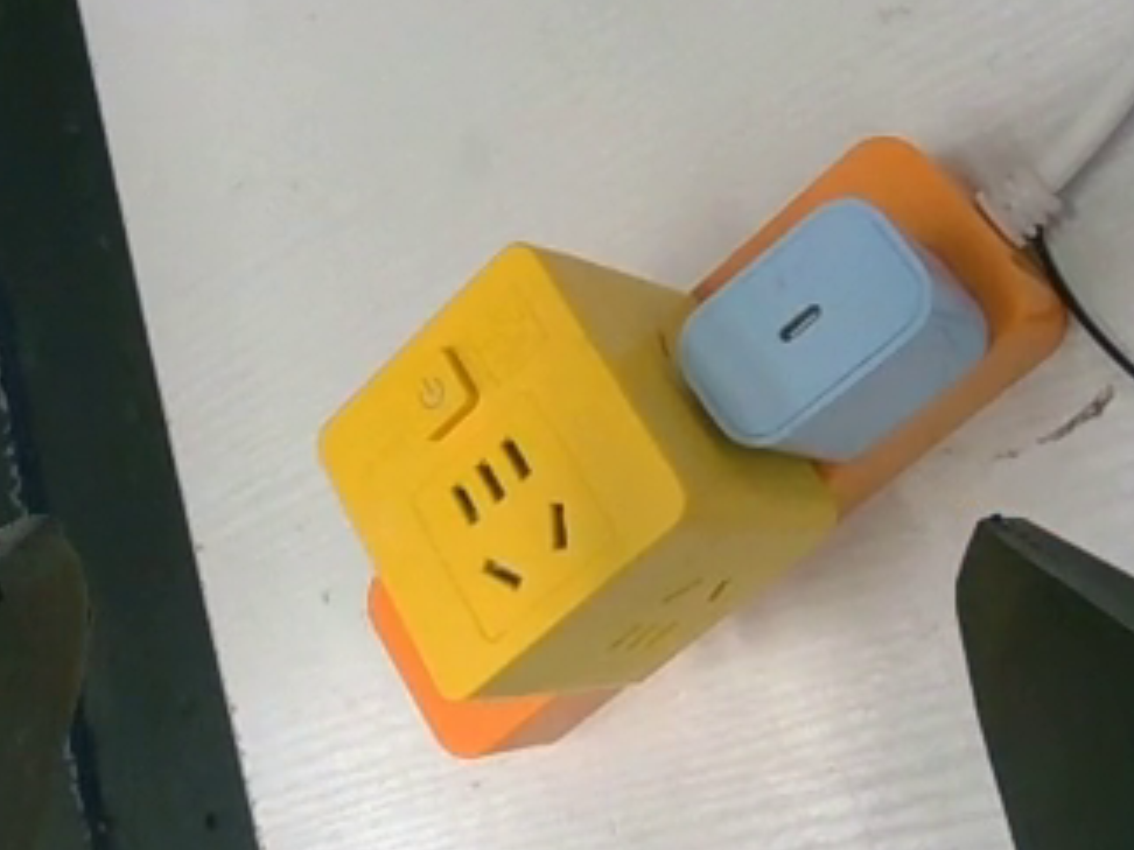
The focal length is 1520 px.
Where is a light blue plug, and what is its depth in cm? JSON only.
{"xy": [838, 334], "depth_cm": 24.3}
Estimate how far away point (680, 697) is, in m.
0.332
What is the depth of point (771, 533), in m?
0.258
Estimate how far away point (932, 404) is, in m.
0.275
